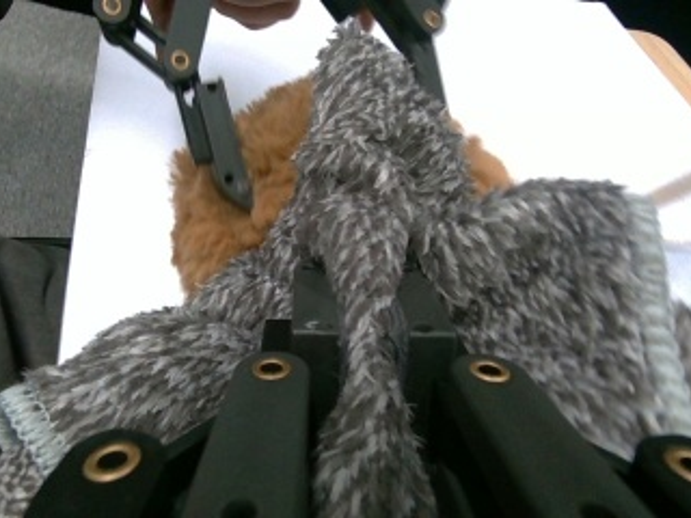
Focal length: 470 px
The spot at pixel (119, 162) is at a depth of 25.2 cm.
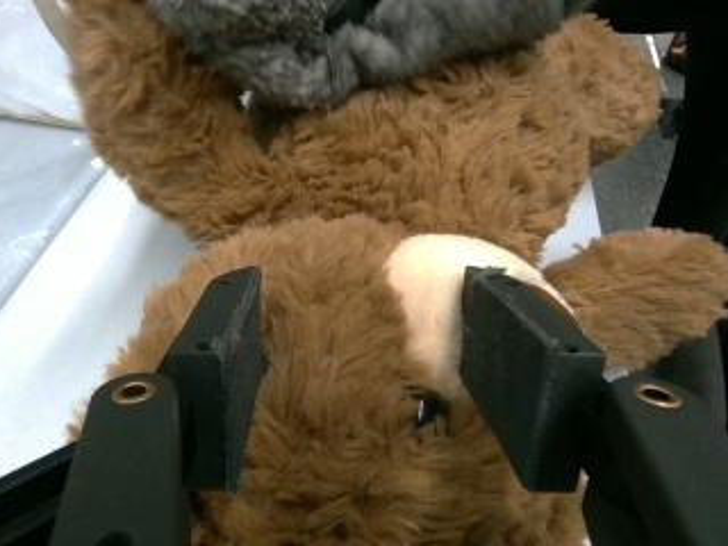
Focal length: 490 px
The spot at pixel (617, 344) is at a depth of 16.7 cm.
